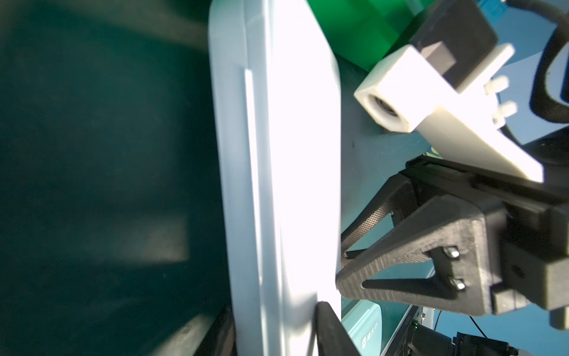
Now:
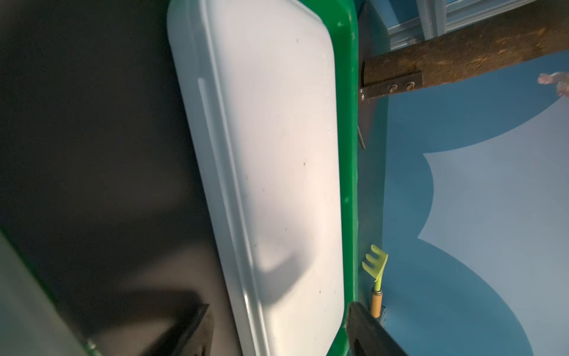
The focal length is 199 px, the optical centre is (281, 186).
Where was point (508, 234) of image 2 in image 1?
out of view
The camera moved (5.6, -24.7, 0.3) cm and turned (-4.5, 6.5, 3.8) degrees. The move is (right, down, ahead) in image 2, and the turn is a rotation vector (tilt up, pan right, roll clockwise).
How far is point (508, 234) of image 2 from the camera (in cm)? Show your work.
Match in image 1: out of view, so can't triangulate
Estimated depth ≈ 44.4 cm
